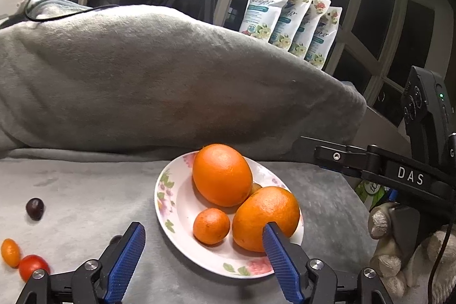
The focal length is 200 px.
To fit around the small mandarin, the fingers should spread 3.4 cm.
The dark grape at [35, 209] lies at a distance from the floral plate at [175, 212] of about 15.8 cm.
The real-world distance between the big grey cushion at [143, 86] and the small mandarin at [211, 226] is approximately 16.5 cm.
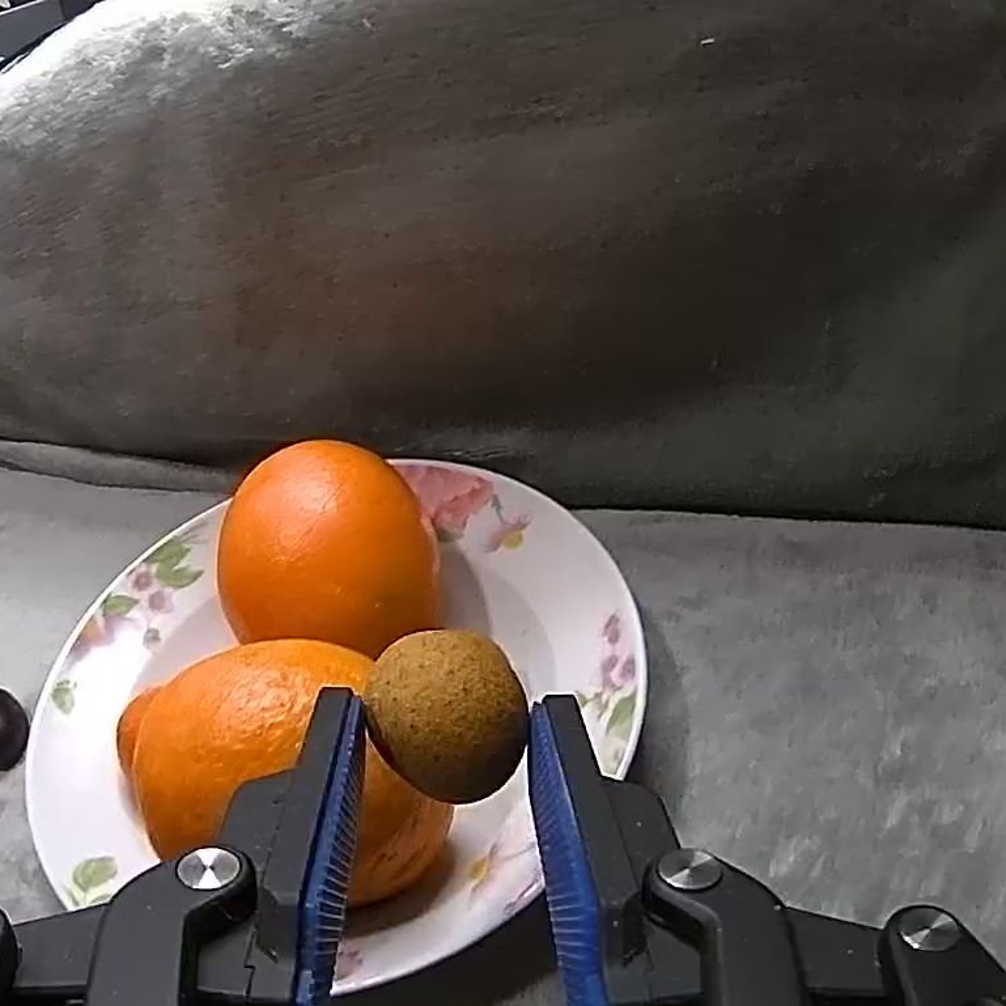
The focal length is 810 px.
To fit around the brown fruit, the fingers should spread 2.3 cm.
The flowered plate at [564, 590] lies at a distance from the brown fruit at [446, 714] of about 11.8 cm.
